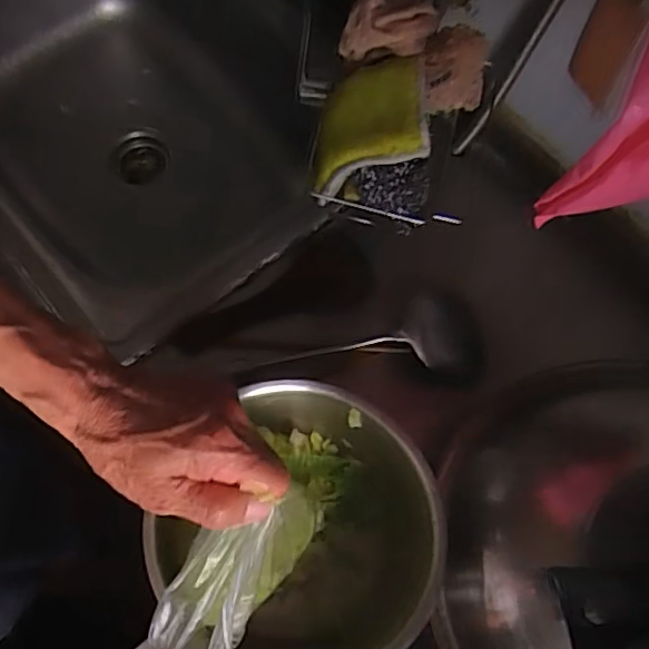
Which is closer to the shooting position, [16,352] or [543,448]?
[16,352]

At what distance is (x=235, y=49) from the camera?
0.83 m

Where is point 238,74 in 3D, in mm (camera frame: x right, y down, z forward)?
(-120, -335, 840)

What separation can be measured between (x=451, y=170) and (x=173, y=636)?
0.59 meters

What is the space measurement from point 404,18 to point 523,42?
0.605 feet

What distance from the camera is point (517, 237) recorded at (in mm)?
722

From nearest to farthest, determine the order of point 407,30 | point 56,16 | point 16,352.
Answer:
point 16,352 < point 407,30 < point 56,16

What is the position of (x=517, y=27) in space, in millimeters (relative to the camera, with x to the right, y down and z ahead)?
(174, -276, 625)

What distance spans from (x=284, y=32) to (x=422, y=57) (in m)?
0.34

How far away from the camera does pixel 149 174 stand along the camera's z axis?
3.042ft

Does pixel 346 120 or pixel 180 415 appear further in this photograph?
pixel 346 120

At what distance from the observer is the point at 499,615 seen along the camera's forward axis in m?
0.52

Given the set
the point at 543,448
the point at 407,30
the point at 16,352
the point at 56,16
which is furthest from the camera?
the point at 56,16

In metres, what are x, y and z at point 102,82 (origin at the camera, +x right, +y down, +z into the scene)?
(-0.335, -0.361, 0.908)

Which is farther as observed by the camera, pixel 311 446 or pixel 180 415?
pixel 311 446

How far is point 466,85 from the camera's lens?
1.703 ft

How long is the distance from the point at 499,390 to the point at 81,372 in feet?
1.18

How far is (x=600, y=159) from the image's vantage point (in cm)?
28.9

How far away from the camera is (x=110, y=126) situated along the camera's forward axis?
89.2 cm

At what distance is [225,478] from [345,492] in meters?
0.25

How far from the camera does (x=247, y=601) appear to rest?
378 millimetres

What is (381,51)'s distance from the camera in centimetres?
50.5
